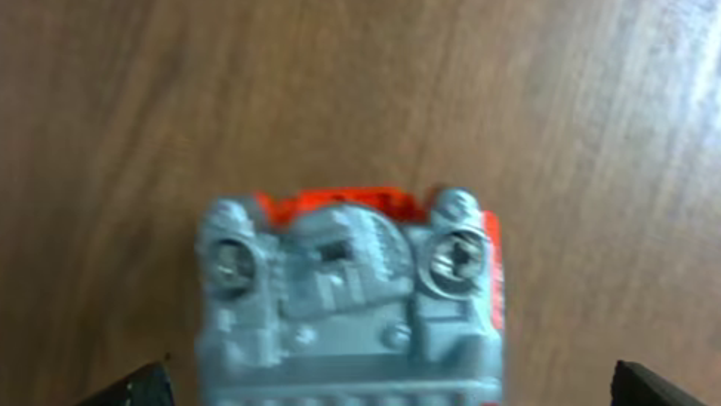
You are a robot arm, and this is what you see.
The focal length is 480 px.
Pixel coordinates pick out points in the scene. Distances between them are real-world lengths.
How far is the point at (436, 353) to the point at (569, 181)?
7.7 cm.
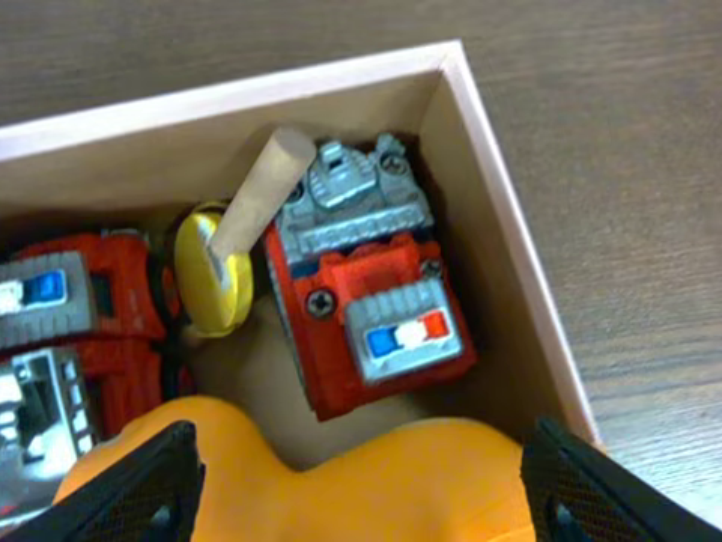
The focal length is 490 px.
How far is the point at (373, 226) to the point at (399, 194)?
1.9 cm.
